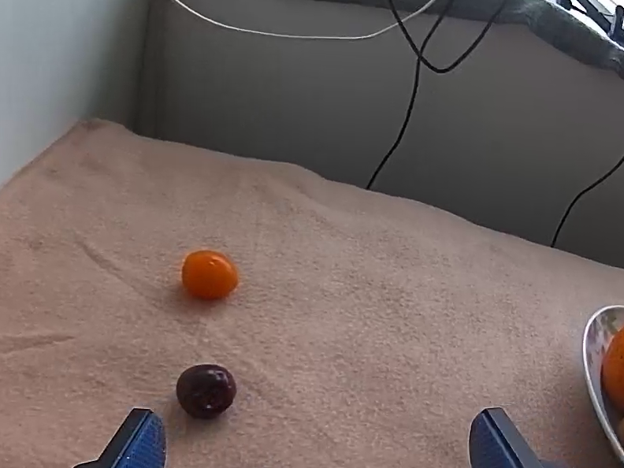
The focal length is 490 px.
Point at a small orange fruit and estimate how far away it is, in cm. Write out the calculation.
Position in the image: (210, 276)
Edge pixels: (181, 274), (238, 274)
Apparent size = 238 − 181 = 57 px
Actual size ≈ 2.8 cm
Depth = focal length × actual size ÷ apparent size = 490 × 2.8 ÷ 57 = 24.1 cm
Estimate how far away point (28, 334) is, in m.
0.190
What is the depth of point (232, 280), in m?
0.242
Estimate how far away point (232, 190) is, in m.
0.319
